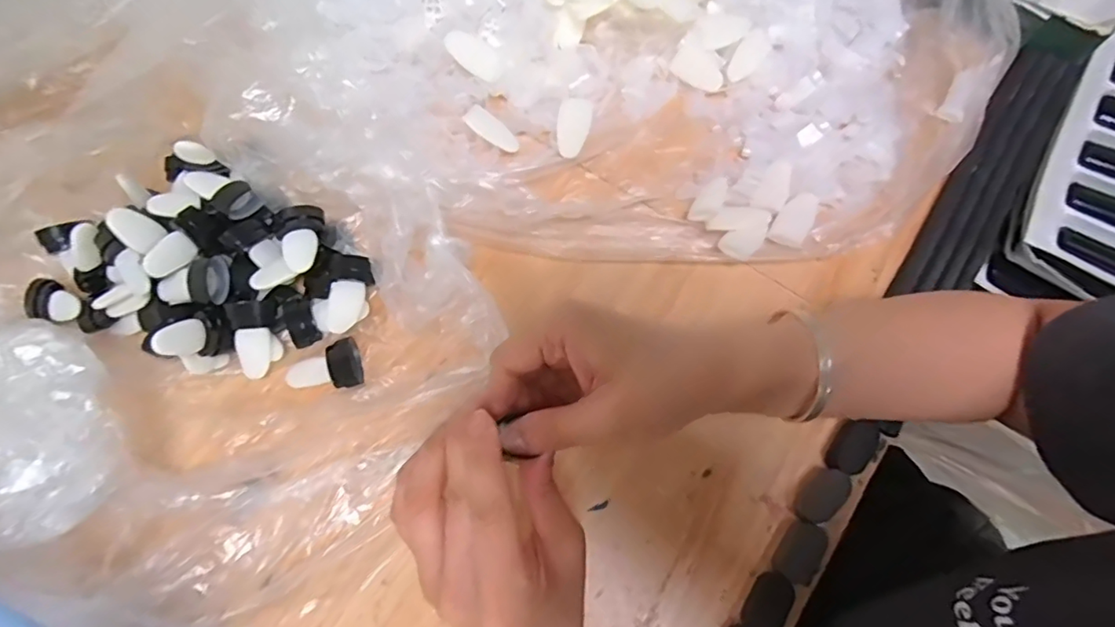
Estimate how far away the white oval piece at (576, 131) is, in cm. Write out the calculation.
Edges: (577, 98), (569, 158)
Physical size ≈ 4.5 cm
Size in the image = sqrt((577 - 569)^2 + (158 - 98)^2) = 61 px
Focal length ≈ 530 px
Distance from the camera = focal length * physical size / size in the image = 530 * 4.5 / 61 = 39.1 cm
